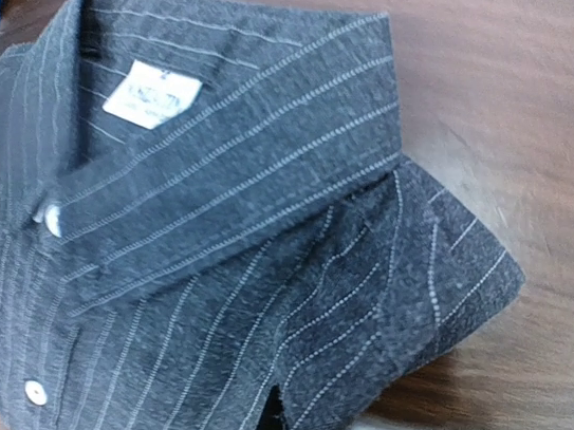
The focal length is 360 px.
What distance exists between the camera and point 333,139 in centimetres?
11.4

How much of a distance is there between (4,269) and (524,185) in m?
0.244

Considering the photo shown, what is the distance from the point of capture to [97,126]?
15.3 centimetres

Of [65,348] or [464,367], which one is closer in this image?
[464,367]

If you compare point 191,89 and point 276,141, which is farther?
point 191,89

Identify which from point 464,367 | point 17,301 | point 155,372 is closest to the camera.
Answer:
point 464,367

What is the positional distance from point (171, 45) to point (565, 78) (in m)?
0.165

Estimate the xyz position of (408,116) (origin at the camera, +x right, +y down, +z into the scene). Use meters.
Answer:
(0.042, -0.034, 0.115)

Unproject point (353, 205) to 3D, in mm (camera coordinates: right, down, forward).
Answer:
(22, -3, 115)

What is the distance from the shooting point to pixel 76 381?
0.446 feet

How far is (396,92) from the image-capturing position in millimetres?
117

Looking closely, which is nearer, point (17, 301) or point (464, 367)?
point (464, 367)

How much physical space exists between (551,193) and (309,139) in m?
0.084

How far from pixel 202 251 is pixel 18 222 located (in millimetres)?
116

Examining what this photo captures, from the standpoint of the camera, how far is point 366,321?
0.312 feet

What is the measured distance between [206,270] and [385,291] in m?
0.064

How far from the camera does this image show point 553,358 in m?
0.090

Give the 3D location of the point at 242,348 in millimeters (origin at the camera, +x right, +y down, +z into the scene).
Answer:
(-16, 48, 122)

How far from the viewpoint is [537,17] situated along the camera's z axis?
0.099 m

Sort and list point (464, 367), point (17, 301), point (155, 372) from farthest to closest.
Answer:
1. point (17, 301)
2. point (155, 372)
3. point (464, 367)

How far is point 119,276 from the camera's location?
13.2cm

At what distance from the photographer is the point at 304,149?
116 millimetres

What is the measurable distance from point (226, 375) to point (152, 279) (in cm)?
4.6
